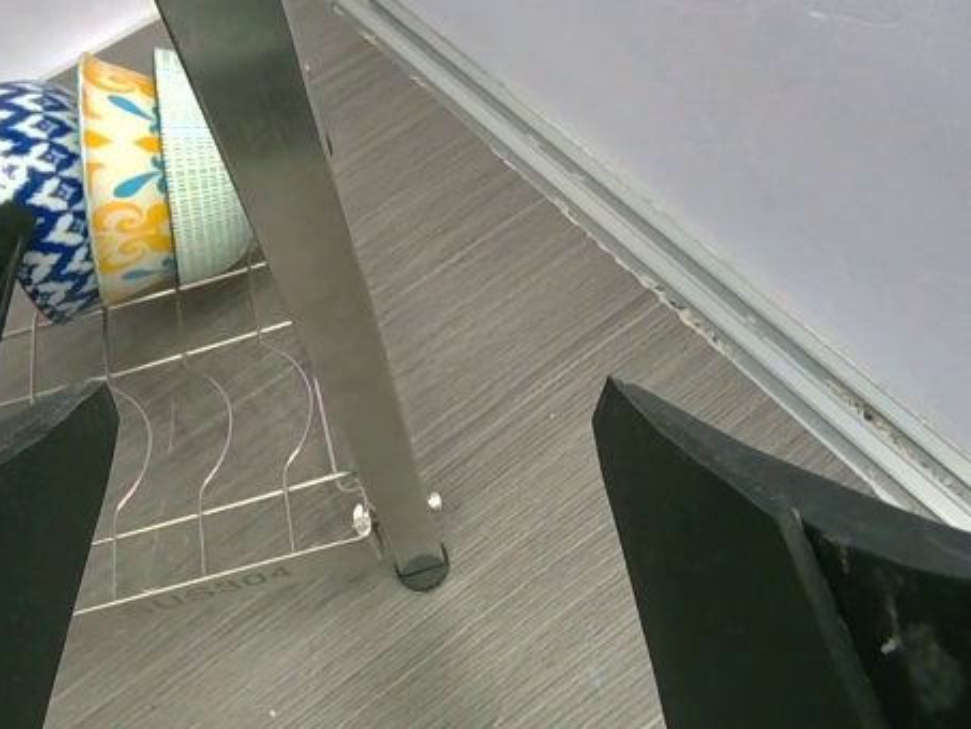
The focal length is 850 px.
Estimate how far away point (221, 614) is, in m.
0.370
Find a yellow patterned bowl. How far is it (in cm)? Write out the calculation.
Position in the image: (121, 121)
Edge pixels: (111, 64), (138, 294)
Span in pixels = sqrt((138 - 111)^2 + (294 - 64)^2) = 232 px
Actual span ≈ 10.4 cm
Depth = focal length * actual span / span in pixels = 850 * 10.4 / 232 = 38.1 cm
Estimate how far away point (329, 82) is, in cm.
55.1
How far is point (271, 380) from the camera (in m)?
0.432
